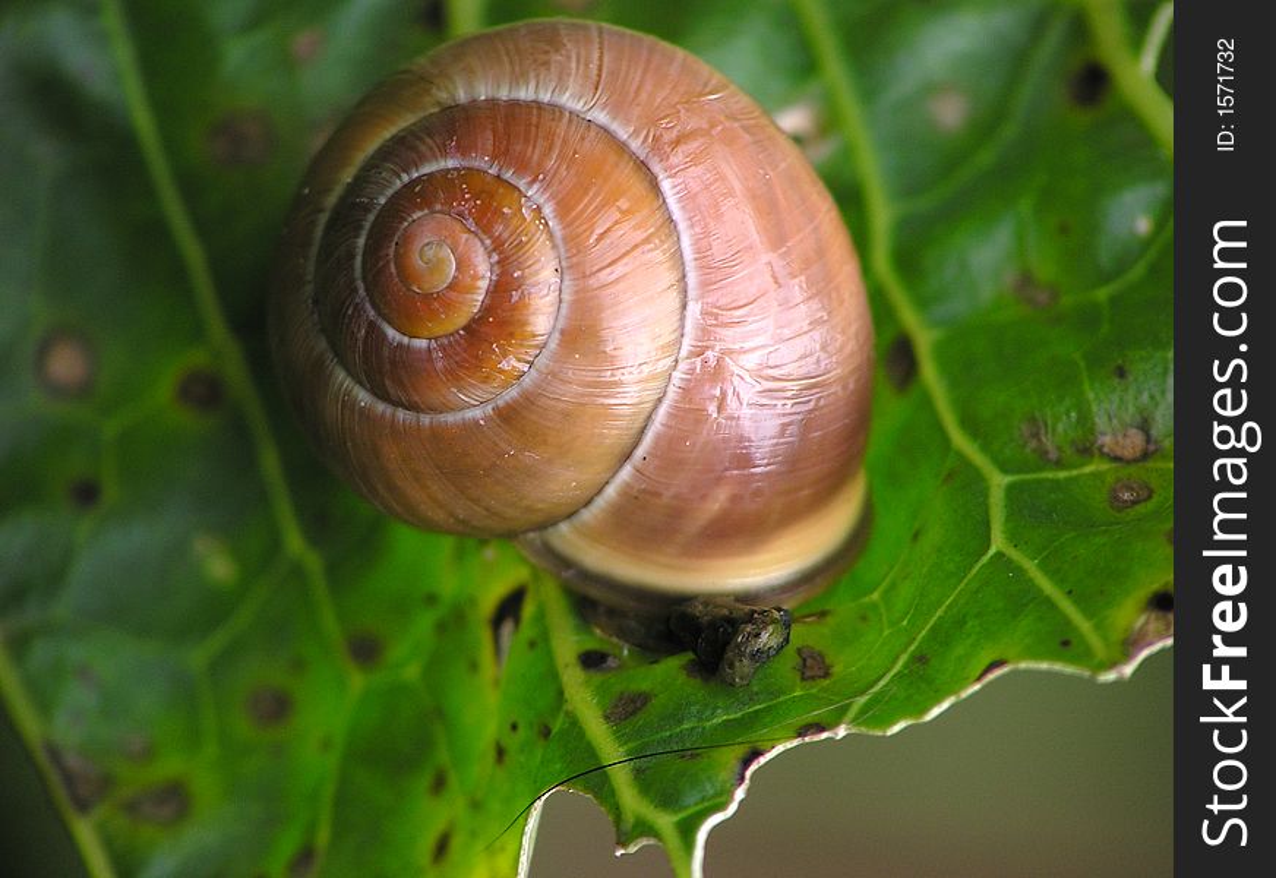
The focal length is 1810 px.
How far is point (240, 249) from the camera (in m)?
0.066
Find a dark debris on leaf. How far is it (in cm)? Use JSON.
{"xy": [730, 635], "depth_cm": 5.8}
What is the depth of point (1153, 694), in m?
0.082
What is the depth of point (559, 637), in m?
0.062
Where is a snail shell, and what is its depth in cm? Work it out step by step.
Pixel: (584, 315)
Opposite edges: (329, 144), (861, 508)
Size in the image = √((861 - 329)² + (508 - 144)²) = 645 px
True size ≈ 2.0 cm
Distance = focal length × true size / size in the image = 1810 × 2.0 / 645 = 5.6 cm
